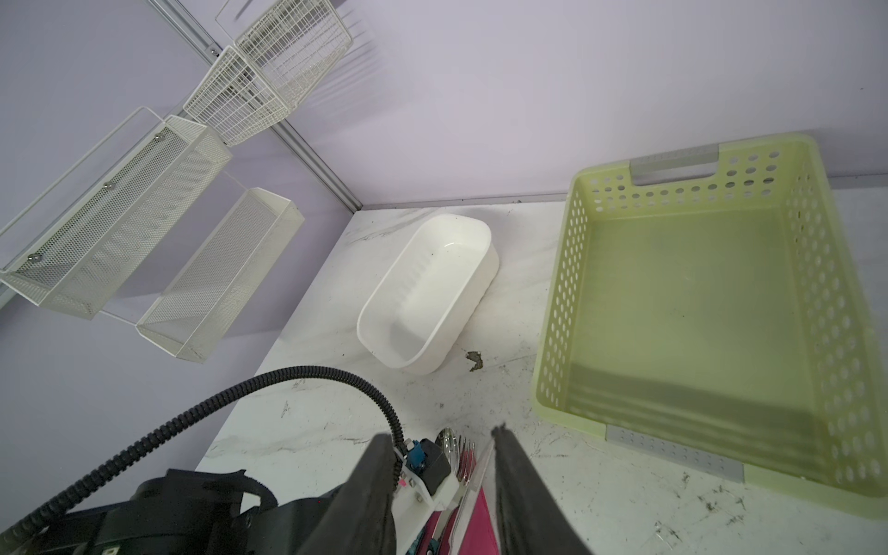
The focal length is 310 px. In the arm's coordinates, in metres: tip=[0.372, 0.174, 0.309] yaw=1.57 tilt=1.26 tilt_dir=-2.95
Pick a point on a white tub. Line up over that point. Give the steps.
White tub: pixel (421, 305)
Spot straight below the gripper: (599, 529)
Error right in the image ≈ -0.191 m
Error up in the image ≈ 0.294 m
Image right, in the arm's axes = (cos(yaw), sin(yaw)) = (cos(1.57), sin(1.57)) = (0.001, 1.000)
Image up, in the arm's axes = (-sin(yaw), cos(yaw)) = (-1.000, 0.001)
Move = error right × image right + error up × image up = -0.191 × (0.001, 1.000) + 0.294 × (-1.000, 0.001) = (-0.294, -0.191) m
Target = tip + move = (0.372, 0.174) + (-0.294, -0.191) = (0.078, -0.017) m
Length of the move = √((-0.294)² + (-0.191)²) = 0.351 m
Lined up before moving (within 0.02 m)? 0.351 ≥ 0.02, so no
